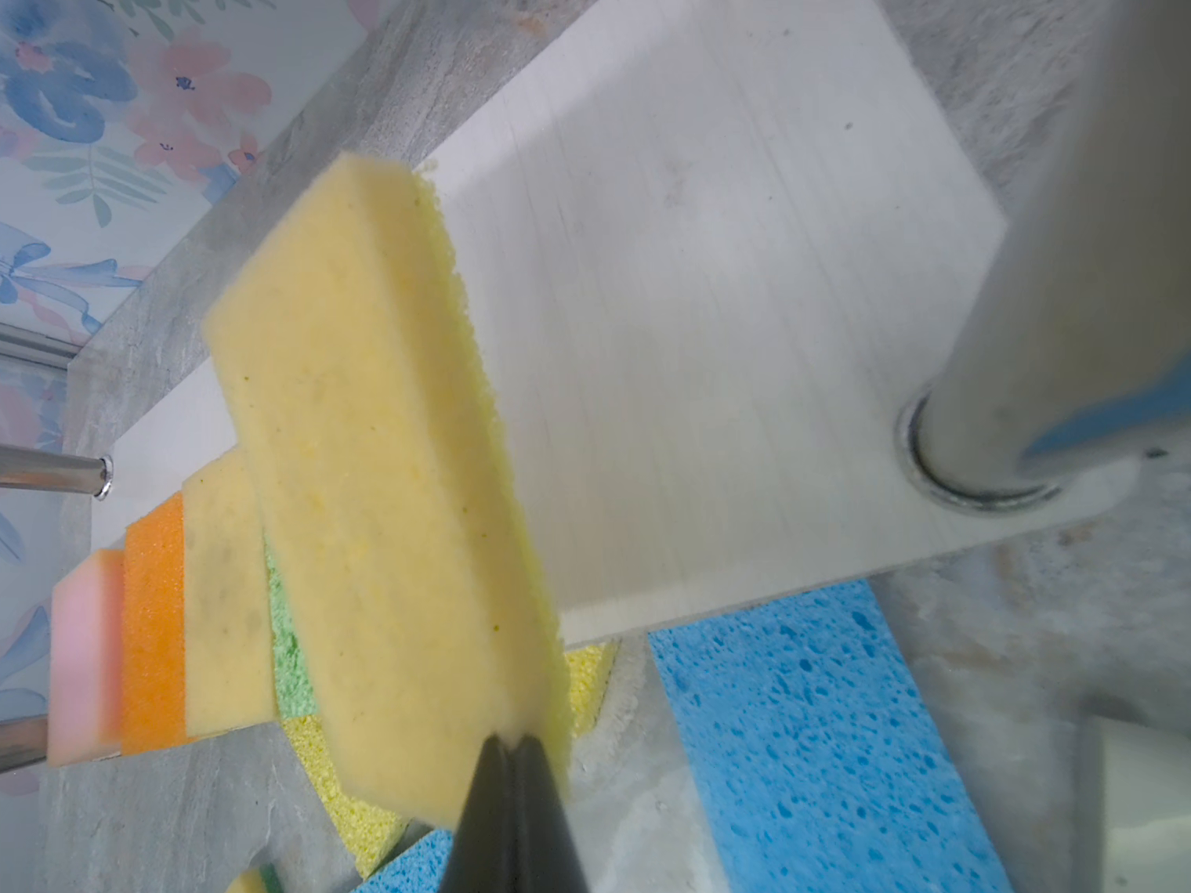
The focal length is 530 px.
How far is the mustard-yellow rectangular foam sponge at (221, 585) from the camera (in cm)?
23.2
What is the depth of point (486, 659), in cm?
9.0
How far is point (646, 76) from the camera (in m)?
0.183
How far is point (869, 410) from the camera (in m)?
0.133
